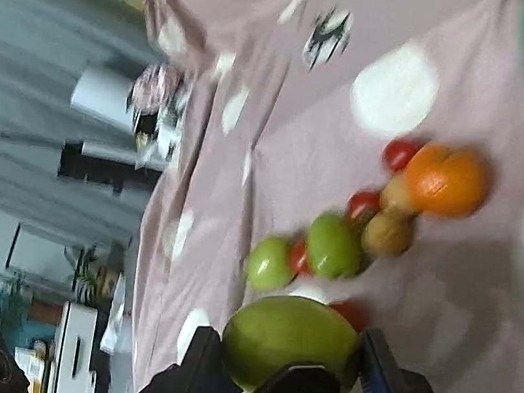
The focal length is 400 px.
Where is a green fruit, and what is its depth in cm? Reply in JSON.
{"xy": [332, 245], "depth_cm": 24.7}
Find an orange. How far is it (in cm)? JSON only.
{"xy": [448, 180], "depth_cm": 18.8}
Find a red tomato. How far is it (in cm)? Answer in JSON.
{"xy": [393, 157], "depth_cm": 23.9}
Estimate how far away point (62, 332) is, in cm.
189.1
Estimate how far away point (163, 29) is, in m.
0.630
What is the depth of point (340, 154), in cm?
30.5
